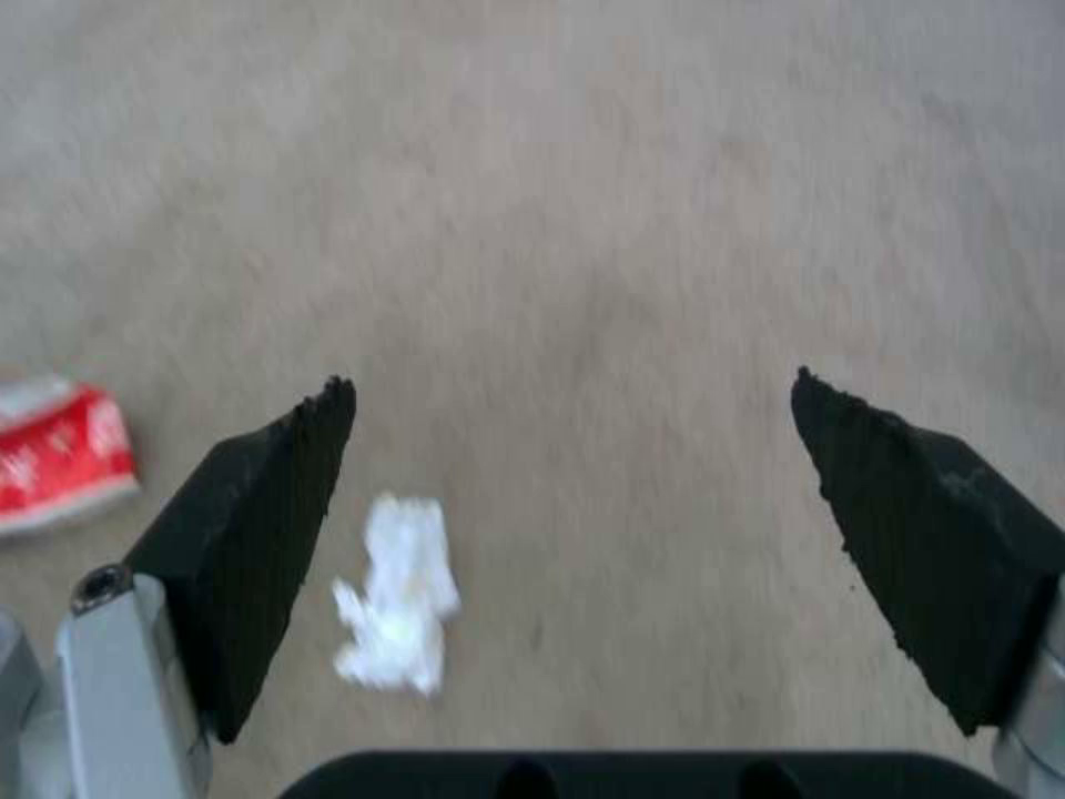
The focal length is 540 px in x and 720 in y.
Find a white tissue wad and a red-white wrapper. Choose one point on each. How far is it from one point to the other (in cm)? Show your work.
White tissue wad: pixel (397, 593), depth ≈ 40.0 cm
Red-white wrapper: pixel (54, 454), depth ≈ 46.0 cm
Offset in the image plane ≈ 31.8 cm
Depth offset = 46.0 - 40.0 = 6.0 cm
Straight-line distance = √(offset in the image plane² + depth offset²) = √(31.8² + 6.0²) = 32.4 cm
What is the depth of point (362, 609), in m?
0.407
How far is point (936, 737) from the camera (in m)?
0.362
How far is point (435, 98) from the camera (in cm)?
74.7
